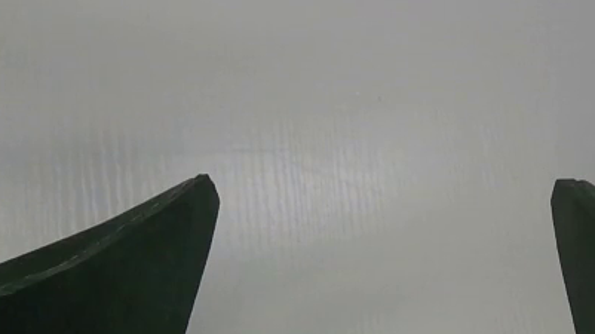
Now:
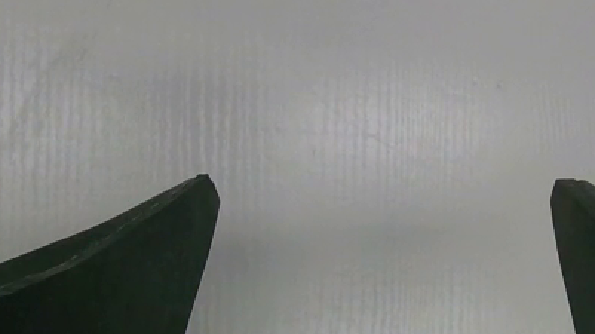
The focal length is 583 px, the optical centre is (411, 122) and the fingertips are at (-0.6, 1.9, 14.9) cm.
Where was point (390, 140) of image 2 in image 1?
[295, 191]
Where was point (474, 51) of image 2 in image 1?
[363, 98]
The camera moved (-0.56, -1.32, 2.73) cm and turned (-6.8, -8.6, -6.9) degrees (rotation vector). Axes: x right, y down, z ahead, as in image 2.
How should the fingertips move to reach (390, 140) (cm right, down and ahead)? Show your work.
In image 1: (295, 191)
Lens distortion: small
Without the rotation = (295, 191) rotated by (6.8, 8.6, 6.9) degrees = (381, 112)
Disparity in y = 112 - 140 = -28 px
Pixels from centre = 112 - 122 = -10 px
Depth = (focal length * move down - pixels from centre * move ahead) / disparity = (583 * (-1.32) - (-10) * 2.73) / (-28) = (-769.56 - (-27.3)) / (-28) = -742.26 / (-28) = 26.5 cm
Right of the camera = (x - centre x) * depth / focal length = (390 - 411) * 26.5 / 583 = -1.0 cm
Down from the camera = (y - centre y) * depth / focal length = (140 - 122) * 26.5 / 583 = 0.8 cm
From the fingertips = (right, down, depth) - fingertips = (-1.0, 0.8, 26.5) - (-0.6, 1.9, 14.9) = (-0.4, -1.1, 11.6) cm
Between the fingers? no
